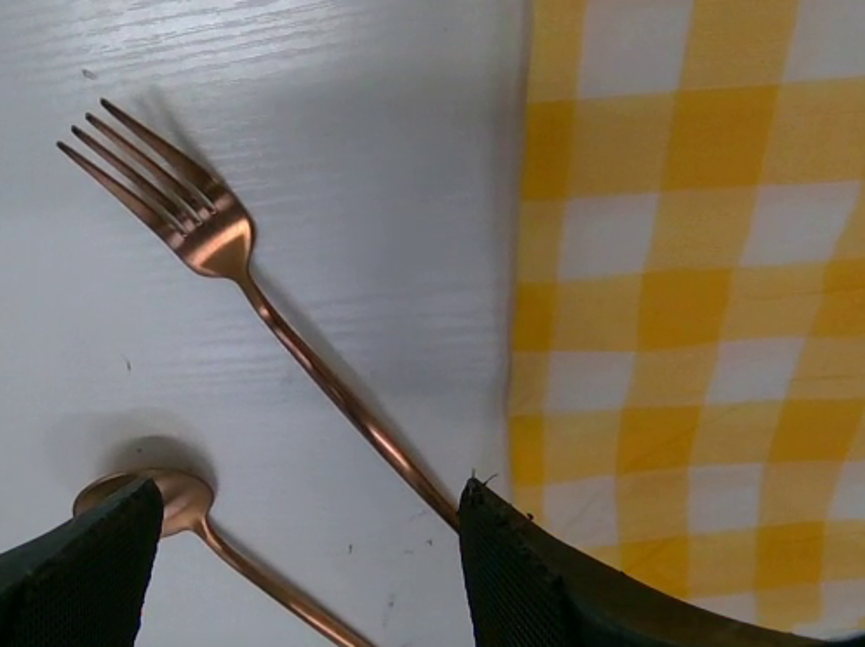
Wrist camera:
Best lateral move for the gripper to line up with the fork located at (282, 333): left.
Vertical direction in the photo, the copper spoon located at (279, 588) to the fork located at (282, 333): up.
